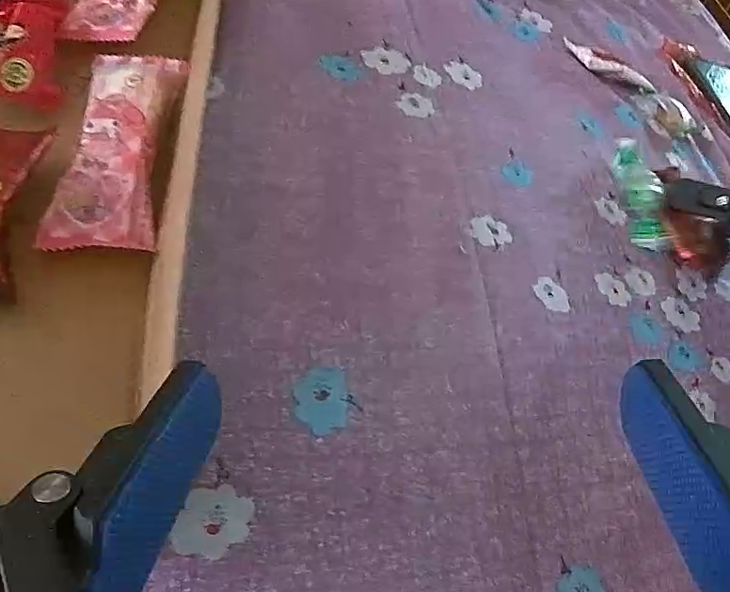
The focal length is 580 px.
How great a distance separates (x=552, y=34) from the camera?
38.7 cm

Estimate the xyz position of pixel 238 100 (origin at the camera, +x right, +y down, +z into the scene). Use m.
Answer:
(-0.056, -0.084, 0.239)

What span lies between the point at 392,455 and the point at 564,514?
6.6 cm

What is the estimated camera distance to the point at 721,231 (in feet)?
0.914

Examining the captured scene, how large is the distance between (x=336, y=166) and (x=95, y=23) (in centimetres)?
12.5

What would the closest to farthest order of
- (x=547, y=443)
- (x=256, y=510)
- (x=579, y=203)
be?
(x=256, y=510) < (x=547, y=443) < (x=579, y=203)

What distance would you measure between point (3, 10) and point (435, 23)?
249 millimetres

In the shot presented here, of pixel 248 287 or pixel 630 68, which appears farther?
pixel 630 68

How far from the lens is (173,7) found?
0.244 meters

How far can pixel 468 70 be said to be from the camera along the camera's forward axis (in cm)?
31.6

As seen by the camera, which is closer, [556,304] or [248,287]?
[248,287]

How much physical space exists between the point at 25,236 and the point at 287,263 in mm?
93

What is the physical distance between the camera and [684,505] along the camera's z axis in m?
0.080

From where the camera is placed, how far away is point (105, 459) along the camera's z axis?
0.275 feet

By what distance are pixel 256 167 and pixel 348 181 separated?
0.039 meters

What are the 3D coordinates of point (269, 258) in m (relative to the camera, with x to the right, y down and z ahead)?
(-0.034, -0.013, 0.204)

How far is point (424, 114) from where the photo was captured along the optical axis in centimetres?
27.9

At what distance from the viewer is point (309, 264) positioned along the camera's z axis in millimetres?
208

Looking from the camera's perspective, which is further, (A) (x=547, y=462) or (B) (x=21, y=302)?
(A) (x=547, y=462)

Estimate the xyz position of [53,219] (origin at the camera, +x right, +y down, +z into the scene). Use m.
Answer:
(-0.099, -0.021, 0.164)

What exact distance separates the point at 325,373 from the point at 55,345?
8.6 cm

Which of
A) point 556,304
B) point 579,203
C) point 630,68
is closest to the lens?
point 556,304

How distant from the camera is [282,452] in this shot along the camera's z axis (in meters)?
0.168
